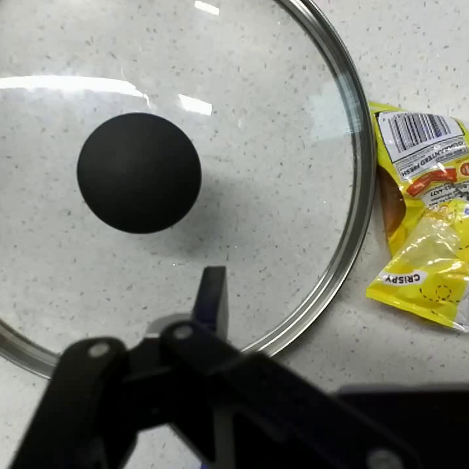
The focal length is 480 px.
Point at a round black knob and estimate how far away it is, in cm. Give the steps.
Location: (139, 167)
Endpoints: (77, 173), (201, 173)
Span in pixels = 201 - 77 = 124 px
Real span ≈ 5.8 cm
Distance = focal length * real span / span in pixels = 480 * 5.8 / 124 = 22.5 cm
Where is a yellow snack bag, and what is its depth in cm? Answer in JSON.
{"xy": [460, 168], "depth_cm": 27.6}
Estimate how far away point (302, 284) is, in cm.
31.8
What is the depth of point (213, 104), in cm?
29.4
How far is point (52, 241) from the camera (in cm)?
29.0
